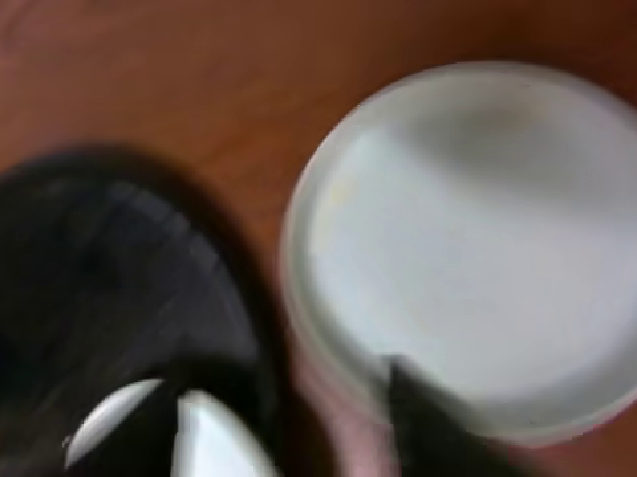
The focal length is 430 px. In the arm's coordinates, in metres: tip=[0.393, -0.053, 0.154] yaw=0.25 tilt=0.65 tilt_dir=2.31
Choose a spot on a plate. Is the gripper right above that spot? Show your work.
Plate: at (515, 227)
Where the gripper would land: (368, 335)
Error right in the picture: about 0.078 m
Error up in the picture: about 0.059 m
Picture right, in the arm's axes = (cos(yaw), sin(yaw)) = (cos(0.25), sin(0.25)) = (0.969, 0.247)
Picture up, in the arm's axes = (-sin(yaw), cos(yaw)) = (-0.247, 0.969)
Move = error right * picture right + error up * picture up = 0.078 * (0.969, 0.247) + 0.059 * (-0.247, 0.969) = (0.061, 0.076) m
Target = tip + move = (0.393, -0.053) + (0.061, 0.076) = (0.454, 0.023) m
Length of the move = sqrt(0.061^2 + 0.076^2) = 0.097 m
Lined up (within 0.02 m)? 0.097 >= 0.02, so no
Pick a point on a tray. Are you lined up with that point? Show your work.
Tray: at (23, 292)
Where the gripper would land: (368, 335)
Error right in the picture: about -0.271 m
Error up in the picture: about 0.025 m
Picture right, in the arm's axes = (cos(yaw), sin(yaw)) = (cos(0.25), sin(0.25)) = (0.969, 0.247)
Picture up, in the arm's axes = (-sin(yaw), cos(yaw)) = (-0.247, 0.969)
Move = error right * picture right + error up * picture up = -0.271 * (0.969, 0.247) + 0.025 * (-0.247, 0.969) = (-0.269, -0.043) m
Target = tip + move = (0.393, -0.053) + (-0.269, -0.043) = (0.124, -0.096) m
Length of the move = sqrt((-0.269)^2 + (-0.043)^2) = 0.272 m
Lined up (within 0.02 m)? 0.272 >= 0.02, so no
